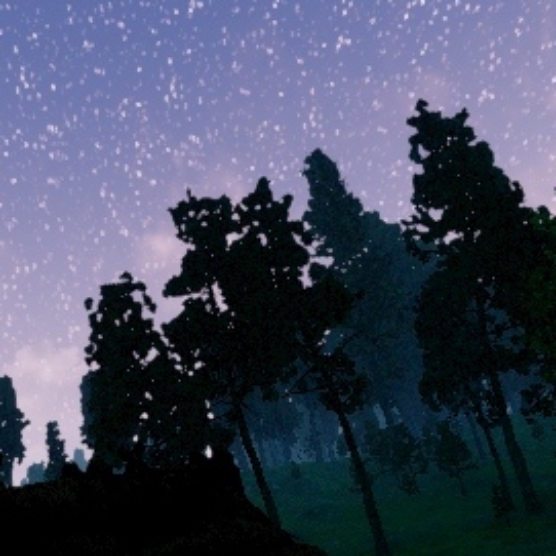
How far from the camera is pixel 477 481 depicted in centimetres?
7794

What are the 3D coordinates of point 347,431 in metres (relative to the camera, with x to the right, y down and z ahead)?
(6.15, 13.70, 57.76)

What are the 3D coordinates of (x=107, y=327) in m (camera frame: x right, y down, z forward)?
(-15.40, 4.42, 58.44)

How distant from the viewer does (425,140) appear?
2816 inches

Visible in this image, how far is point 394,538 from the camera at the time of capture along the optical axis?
6180cm

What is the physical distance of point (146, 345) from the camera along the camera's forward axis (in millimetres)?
56928

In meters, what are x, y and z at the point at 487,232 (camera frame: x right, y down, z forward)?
(20.45, -4.34, 65.92)

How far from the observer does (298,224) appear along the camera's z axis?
6460 cm

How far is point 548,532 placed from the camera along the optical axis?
52563 mm

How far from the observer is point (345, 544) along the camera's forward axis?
66923mm

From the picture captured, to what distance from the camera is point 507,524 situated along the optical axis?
189ft

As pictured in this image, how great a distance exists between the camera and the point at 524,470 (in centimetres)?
6172
